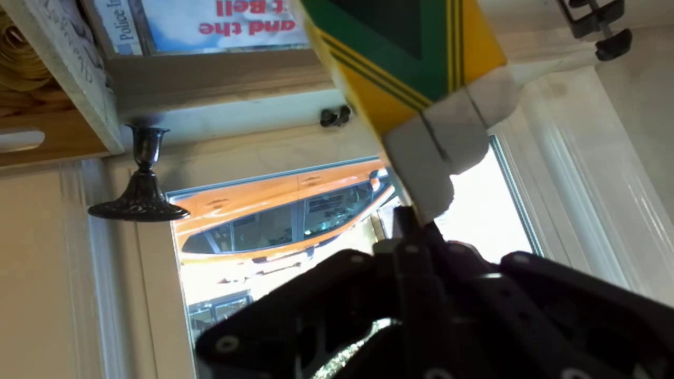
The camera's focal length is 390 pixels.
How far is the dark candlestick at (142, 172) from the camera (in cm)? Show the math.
Actual size ≈ 9.8 cm
Edge pixels: (138, 222), (146, 125)
Size in the image = √((146 - 138)² + (222 - 125)²) = 97 px
Depth = focal length · actual size / size in the image = 390 · 9.8 / 97 = 39.4 cm
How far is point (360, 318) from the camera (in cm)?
12.3
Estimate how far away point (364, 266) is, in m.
0.117
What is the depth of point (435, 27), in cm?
12.4
